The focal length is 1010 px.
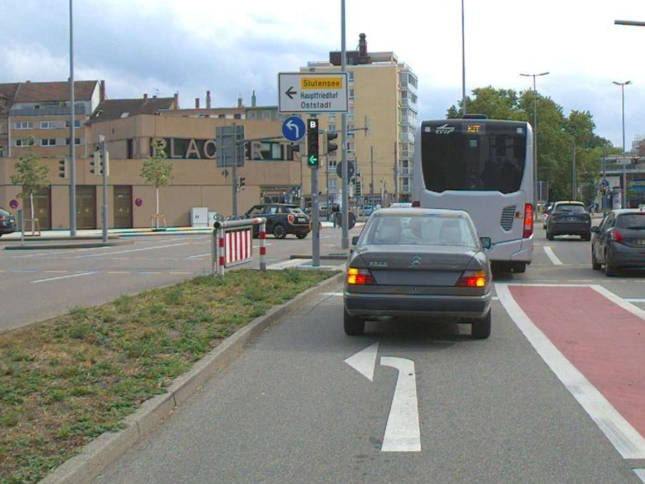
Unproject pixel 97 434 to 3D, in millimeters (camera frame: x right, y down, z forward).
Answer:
(-1362, 1118, 6392)

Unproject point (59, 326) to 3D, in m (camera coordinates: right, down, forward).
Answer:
(-2.83, 0.86, 11.33)

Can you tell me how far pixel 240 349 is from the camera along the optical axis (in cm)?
1035

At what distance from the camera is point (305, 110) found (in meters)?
24.5

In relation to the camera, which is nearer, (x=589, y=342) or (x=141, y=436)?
(x=141, y=436)

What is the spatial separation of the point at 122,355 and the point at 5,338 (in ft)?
5.00

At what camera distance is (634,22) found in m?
23.1

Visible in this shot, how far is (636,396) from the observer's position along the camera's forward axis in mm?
8047

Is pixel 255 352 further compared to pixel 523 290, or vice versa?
pixel 523 290

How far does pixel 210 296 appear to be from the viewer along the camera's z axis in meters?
15.1

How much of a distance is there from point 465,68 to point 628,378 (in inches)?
1772

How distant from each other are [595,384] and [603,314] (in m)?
5.70

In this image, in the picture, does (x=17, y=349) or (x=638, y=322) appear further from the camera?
(x=638, y=322)

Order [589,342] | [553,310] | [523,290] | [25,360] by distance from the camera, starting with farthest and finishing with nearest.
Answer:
[523,290]
[553,310]
[589,342]
[25,360]

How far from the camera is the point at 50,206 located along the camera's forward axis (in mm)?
68291

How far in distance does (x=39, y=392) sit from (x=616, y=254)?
1621 centimetres

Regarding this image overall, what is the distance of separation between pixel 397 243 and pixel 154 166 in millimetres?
53108

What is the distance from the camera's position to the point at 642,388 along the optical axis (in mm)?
8382

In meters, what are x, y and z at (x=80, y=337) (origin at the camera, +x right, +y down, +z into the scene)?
(-2.40, 0.91, 10.41)

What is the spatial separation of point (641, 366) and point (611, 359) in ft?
1.52

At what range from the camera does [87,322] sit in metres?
11.4

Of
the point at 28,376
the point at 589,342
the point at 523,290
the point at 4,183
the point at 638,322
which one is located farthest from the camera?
the point at 4,183

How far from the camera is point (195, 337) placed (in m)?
10.6
